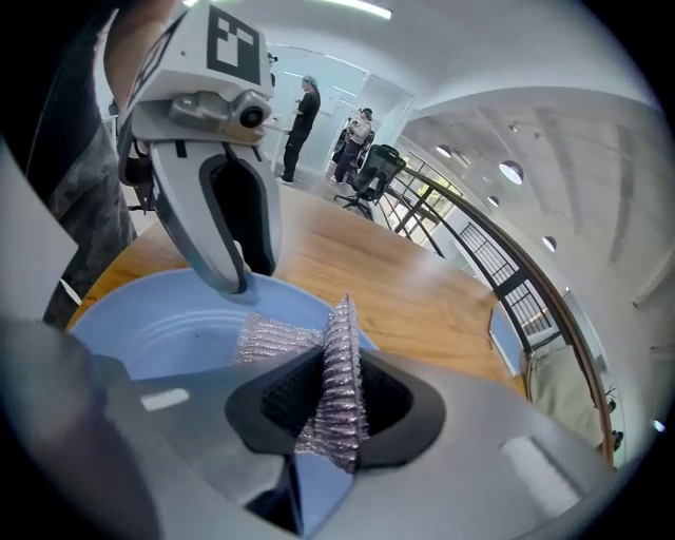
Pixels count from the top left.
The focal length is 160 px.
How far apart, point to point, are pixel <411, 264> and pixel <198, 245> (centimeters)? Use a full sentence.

The actual distance between pixel <411, 264> and pixel <198, 245> is close to 33.2 centimeters.

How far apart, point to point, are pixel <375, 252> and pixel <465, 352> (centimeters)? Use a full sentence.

The actual distance between pixel <375, 252> and pixel <465, 352> is close to 23.1 centimeters.

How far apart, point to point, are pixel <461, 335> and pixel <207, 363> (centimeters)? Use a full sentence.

The actual distance between pixel <461, 335> and pixel <207, 363> is close to 33.9 centimeters.

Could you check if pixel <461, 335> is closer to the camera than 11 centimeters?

No

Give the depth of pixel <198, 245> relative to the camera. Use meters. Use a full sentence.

Along the camera's viewing axis, pixel <198, 245> is 0.066 meters out.

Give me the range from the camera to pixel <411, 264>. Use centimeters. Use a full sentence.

Pixel <411, 264> appears at a camera distance of 31.0 centimeters.

